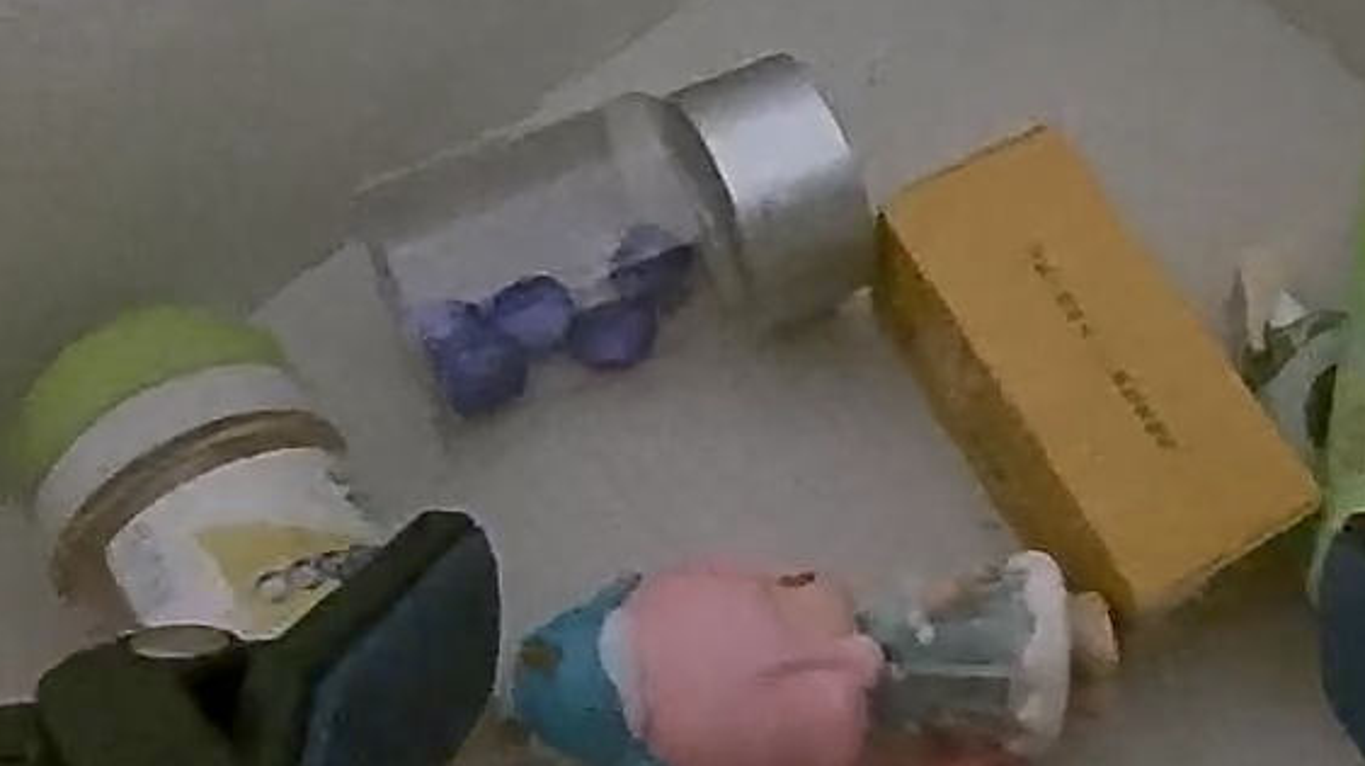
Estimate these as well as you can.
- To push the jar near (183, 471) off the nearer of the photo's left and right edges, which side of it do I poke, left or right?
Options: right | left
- right
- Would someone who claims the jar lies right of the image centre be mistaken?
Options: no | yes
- yes
